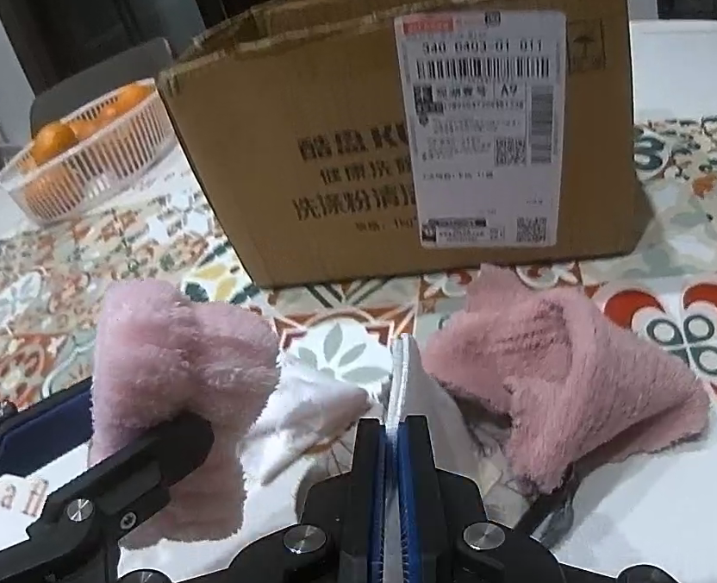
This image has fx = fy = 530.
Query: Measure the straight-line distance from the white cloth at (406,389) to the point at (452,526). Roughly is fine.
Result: ~2 inches.
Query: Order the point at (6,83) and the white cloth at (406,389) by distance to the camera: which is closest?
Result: The white cloth at (406,389).
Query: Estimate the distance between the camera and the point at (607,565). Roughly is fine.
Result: ~6 inches.
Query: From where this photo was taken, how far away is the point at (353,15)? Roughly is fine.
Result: ~13 inches.
